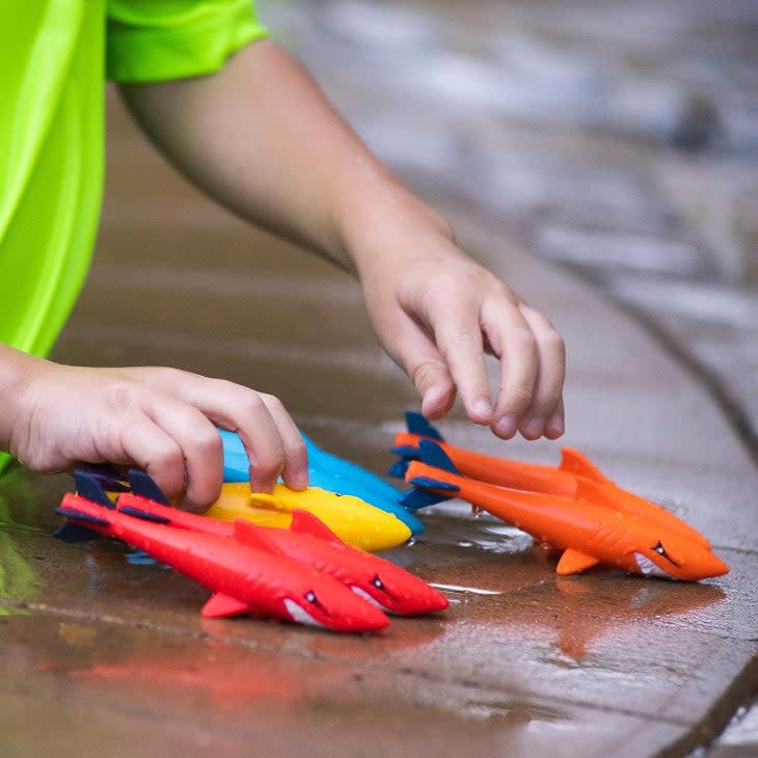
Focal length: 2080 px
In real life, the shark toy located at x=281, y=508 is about 4.9 in long.
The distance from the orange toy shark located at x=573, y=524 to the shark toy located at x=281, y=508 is 4.7 in.
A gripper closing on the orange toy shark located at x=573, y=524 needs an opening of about 1.5 in.
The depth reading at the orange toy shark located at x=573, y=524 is 31.9 in.
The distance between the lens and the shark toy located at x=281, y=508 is 30.4 in.
